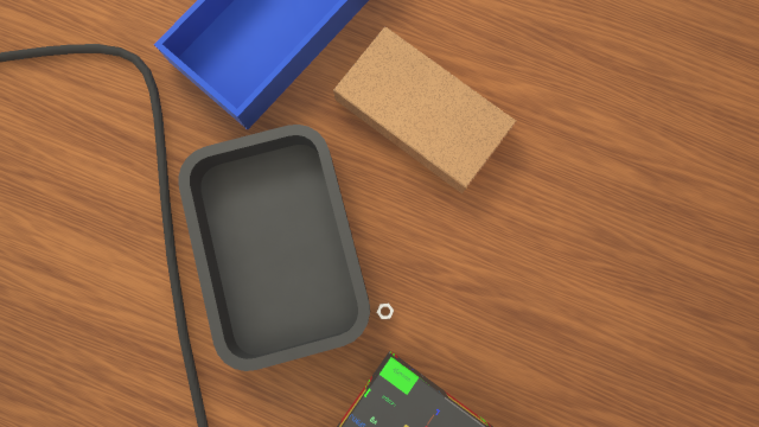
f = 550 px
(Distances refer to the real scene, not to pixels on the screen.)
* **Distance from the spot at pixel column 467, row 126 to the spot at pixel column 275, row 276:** 0.160 meters
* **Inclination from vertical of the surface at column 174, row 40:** 1°
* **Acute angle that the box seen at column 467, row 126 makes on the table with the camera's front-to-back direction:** 55°
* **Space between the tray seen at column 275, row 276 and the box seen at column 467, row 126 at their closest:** 0.029 meters
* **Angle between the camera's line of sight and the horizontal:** 82°
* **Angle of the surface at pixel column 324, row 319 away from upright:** 90°
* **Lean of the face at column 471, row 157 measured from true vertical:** 90°
